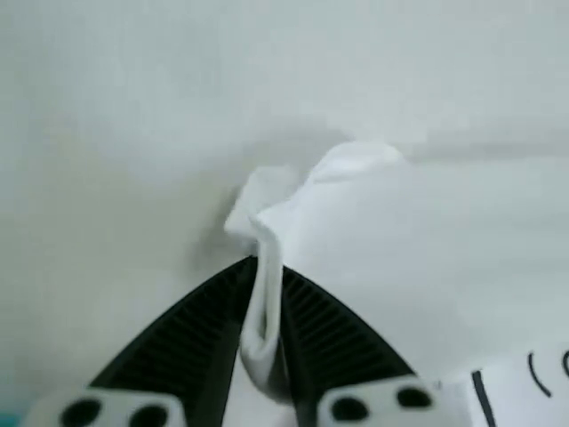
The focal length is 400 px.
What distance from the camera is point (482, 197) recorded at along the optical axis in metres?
0.15

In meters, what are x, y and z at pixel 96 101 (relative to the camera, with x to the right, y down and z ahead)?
(-0.079, -0.047, 0.170)

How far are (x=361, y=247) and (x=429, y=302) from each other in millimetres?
33

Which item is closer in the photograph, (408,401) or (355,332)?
(408,401)

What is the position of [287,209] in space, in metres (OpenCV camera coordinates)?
(0.001, -0.002, 0.150)

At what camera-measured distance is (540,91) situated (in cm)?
16.0

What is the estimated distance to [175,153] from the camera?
16.7cm

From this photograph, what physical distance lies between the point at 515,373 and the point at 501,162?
0.08 metres

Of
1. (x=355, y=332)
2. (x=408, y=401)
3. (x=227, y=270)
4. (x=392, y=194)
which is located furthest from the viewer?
(x=392, y=194)

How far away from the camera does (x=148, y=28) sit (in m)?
0.17

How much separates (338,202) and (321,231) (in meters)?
0.01

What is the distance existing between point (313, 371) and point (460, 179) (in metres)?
0.10

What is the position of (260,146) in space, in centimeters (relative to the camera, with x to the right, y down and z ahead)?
(-1.0, -2.8, 16.5)

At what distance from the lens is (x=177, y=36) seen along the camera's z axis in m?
0.17

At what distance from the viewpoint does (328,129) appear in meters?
0.16

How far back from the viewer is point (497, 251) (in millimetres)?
153

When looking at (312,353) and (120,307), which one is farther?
(120,307)

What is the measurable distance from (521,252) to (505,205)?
0.02m

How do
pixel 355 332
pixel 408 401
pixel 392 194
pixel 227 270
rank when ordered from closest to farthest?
pixel 408 401 < pixel 355 332 < pixel 227 270 < pixel 392 194

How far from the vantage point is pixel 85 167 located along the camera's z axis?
169mm

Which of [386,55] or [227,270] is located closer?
[227,270]

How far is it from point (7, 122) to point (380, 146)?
0.517 feet

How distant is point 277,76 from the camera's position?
0.17 metres
